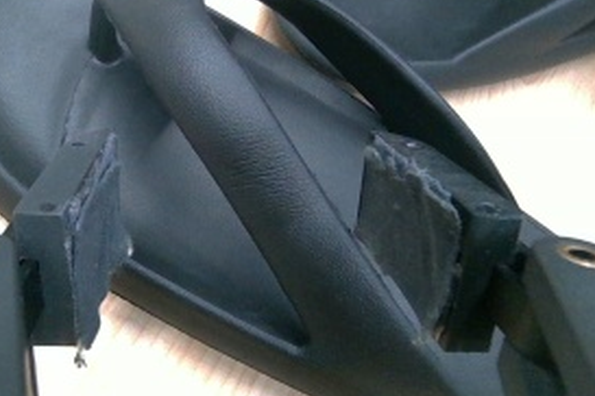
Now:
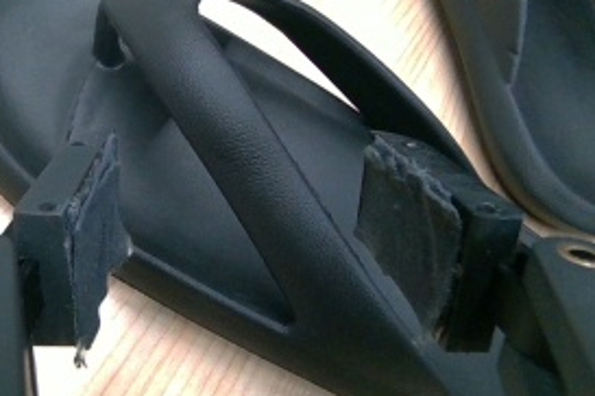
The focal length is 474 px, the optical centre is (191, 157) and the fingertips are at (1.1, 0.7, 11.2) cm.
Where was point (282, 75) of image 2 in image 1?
[292, 71]
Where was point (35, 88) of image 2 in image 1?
[26, 86]
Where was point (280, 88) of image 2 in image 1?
[290, 85]
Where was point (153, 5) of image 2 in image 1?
out of view
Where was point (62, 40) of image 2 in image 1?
[54, 34]
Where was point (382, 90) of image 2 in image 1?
[401, 88]
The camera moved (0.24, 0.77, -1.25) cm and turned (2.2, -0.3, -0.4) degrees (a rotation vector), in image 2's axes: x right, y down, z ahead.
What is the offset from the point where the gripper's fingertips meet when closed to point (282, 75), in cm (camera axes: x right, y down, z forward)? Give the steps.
In image 1: (292, 71)
Lens distortion: small, but the point shifts too little to triangulate reliably
Depth by eye ≈ 19.9 cm
Right of the camera = (x − centre x) × depth ÷ focal length = (282 − 191) × 19.9 ÷ 474 = 3.8 cm
Down from the camera = (y − centre y) × depth ÷ focal length = (75 − 157) × 19.9 ÷ 474 = -3.4 cm
Offset = (right, down, depth) − fingertips = (3.8, -3.4, 19.9) − (1.1, 0.7, 11.2) = (2.7, -4.1, 8.7) cm
Between the fingers? no
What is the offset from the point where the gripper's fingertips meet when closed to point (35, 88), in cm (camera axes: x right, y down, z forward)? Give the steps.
In image 1: (26, 86)
Lens distortion: small, but the point shifts too little to triangulate reliably
Depth by eye ≈ 18.1 cm
Right of the camera = (x − centre x) × depth ÷ focal length = (35 − 191) × 18.1 ÷ 474 = -6.0 cm
Down from the camera = (y − centre y) × depth ÷ focal length = (88 − 157) × 18.1 ÷ 474 = -2.6 cm
Offset = (right, down, depth) − fingertips = (-6.0, -2.6, 18.1) − (1.1, 0.7, 11.2) = (-7.1, -3.3, 6.9) cm
Between the fingers? no
